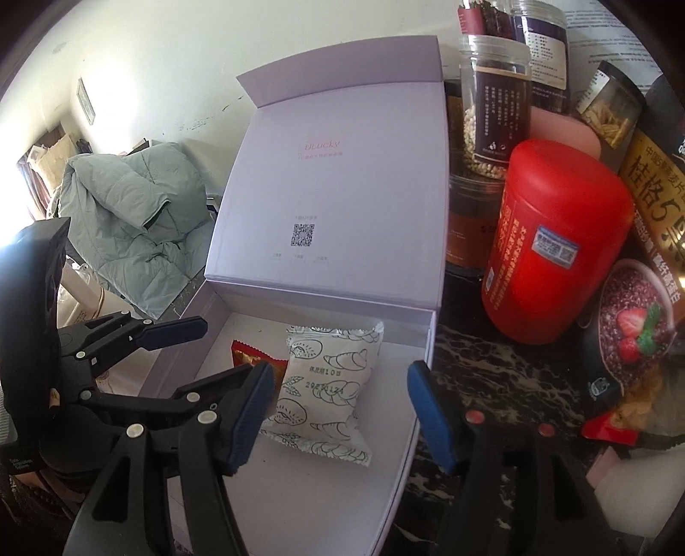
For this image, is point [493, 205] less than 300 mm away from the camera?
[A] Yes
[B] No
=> [A] Yes
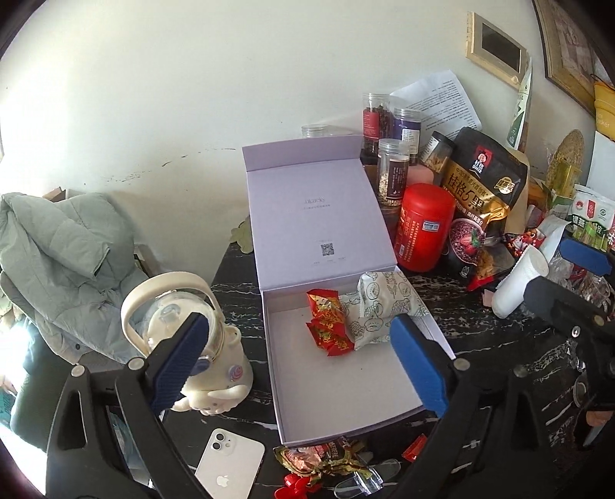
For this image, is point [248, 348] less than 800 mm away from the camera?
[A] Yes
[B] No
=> [A] Yes
